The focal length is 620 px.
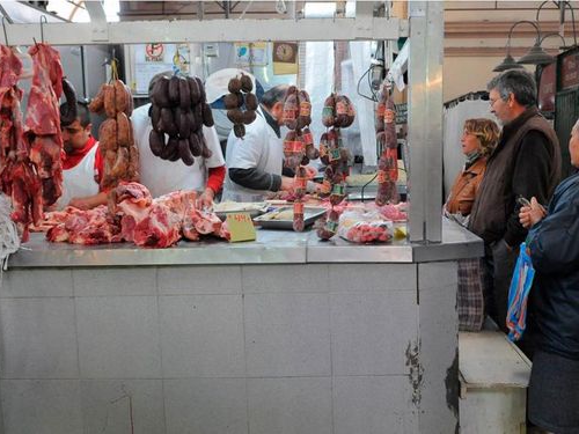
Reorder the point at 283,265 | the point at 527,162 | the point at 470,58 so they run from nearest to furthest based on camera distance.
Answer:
the point at 283,265 → the point at 527,162 → the point at 470,58

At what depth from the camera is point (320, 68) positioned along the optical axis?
6470 mm

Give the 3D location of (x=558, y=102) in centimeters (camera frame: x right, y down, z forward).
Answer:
(385, -164, 875)

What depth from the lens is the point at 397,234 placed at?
2.88 m

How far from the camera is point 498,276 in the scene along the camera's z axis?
3783 mm

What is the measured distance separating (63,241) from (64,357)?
1.77 ft

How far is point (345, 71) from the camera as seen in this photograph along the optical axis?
19.5ft

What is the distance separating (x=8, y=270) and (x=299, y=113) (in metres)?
1.56

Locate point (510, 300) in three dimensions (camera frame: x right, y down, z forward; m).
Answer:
(1.09, 0.41, 3.02)

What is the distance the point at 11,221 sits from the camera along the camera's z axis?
2868 mm

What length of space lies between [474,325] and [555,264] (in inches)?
34.6

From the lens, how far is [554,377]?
282cm

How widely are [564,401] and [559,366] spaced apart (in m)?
0.16

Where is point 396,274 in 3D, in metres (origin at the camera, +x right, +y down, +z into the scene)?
(0.47, 0.25, 2.69)

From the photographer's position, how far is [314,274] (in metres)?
2.72

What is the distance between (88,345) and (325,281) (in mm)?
1123

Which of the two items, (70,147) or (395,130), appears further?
(70,147)

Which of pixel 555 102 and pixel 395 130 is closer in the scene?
pixel 395 130

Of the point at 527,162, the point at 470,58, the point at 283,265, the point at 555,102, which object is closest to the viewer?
the point at 283,265

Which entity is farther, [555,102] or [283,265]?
[555,102]

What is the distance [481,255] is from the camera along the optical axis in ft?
9.02

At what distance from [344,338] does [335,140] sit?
1.03m

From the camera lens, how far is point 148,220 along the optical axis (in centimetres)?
284
